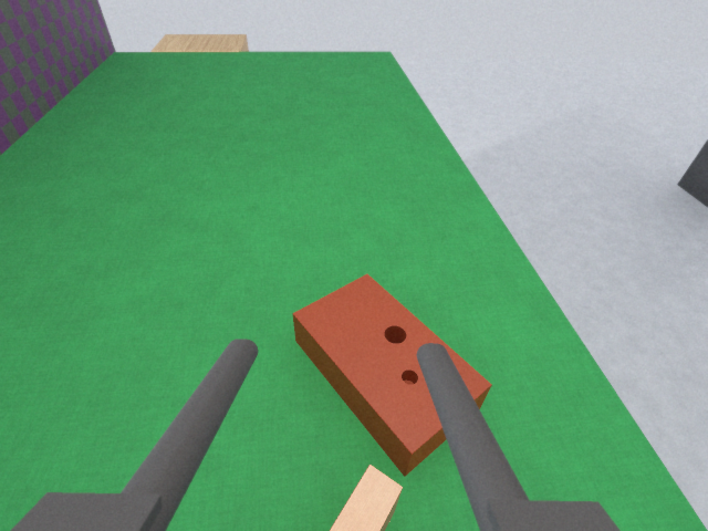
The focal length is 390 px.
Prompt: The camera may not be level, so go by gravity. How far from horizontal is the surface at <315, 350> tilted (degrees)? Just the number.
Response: 89

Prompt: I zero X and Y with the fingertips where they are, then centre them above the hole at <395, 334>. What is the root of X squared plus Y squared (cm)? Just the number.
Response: 15.4

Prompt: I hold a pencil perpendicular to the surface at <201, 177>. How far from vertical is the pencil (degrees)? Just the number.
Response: 0

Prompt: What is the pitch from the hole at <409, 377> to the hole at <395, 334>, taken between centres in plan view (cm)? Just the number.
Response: 4.8

